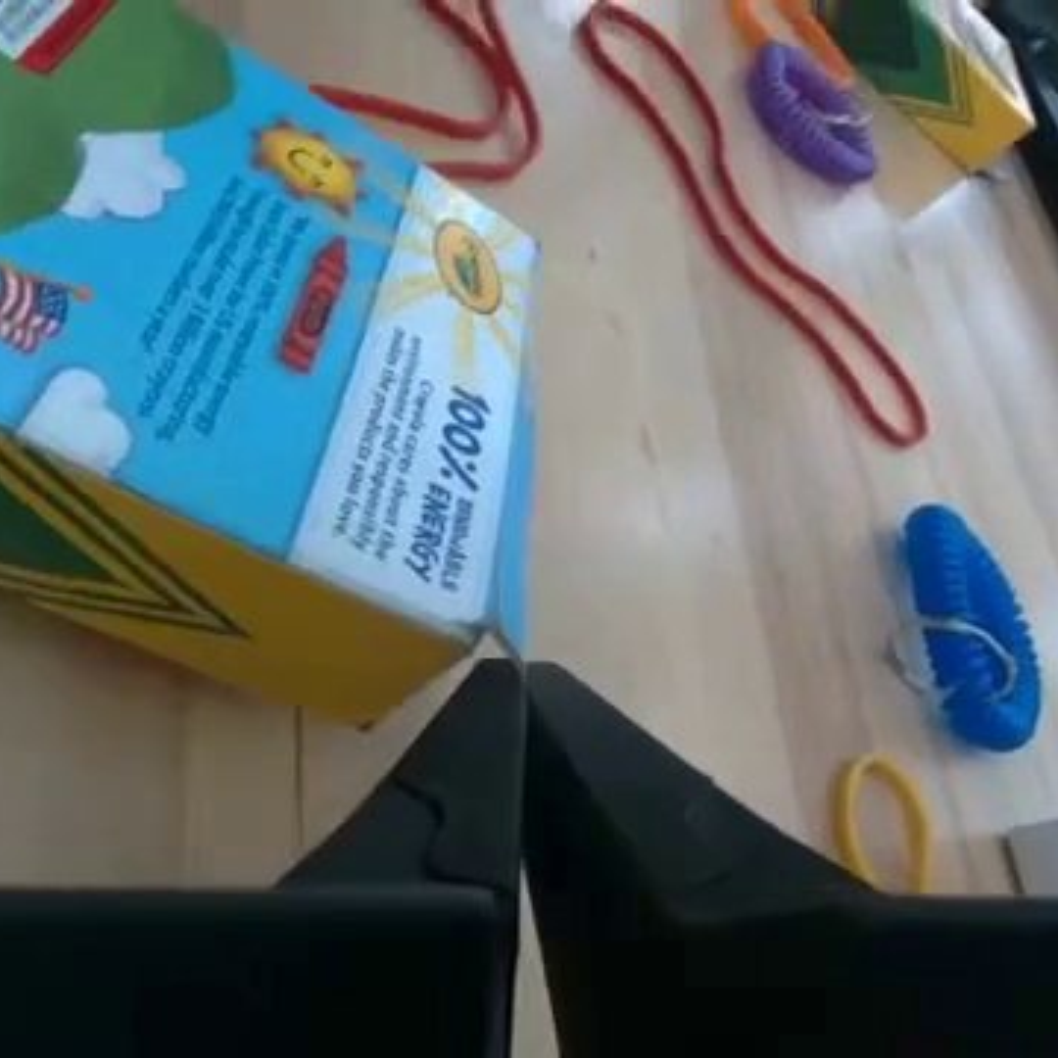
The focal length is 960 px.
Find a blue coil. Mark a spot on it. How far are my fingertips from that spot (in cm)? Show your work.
Where the fingertips would meet: pixel (535, 696), depth: about 10.9 cm
Blue coil: pixel (974, 630), depth: about 20.0 cm
Forward = object depth - fingertip depth = 20.0 - 10.9 = 9.1 cm
Right of the fingertips: about 10.2 cm
Down from the fingertips: about 0.2 cm
Straight-line distance = sqrt(forward^2 + right^2 + down^2) = sqrt(9.1^2 + 10.2^2 + 0.2^2) = 13.7 cm
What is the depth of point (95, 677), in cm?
10.9
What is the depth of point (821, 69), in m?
0.316
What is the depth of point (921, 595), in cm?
21.0
